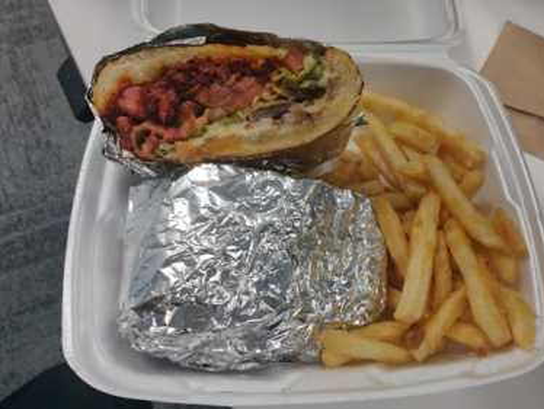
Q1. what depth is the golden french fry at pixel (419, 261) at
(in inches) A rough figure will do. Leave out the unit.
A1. 20

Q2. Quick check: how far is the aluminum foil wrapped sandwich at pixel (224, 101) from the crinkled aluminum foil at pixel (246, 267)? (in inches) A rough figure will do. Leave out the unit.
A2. 3

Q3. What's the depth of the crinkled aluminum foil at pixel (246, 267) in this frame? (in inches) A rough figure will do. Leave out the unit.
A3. 19

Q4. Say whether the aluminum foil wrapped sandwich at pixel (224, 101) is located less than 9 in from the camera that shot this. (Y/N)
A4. N

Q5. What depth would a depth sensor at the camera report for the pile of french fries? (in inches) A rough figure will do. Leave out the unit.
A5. 20

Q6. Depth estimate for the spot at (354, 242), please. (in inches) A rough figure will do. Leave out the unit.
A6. 20

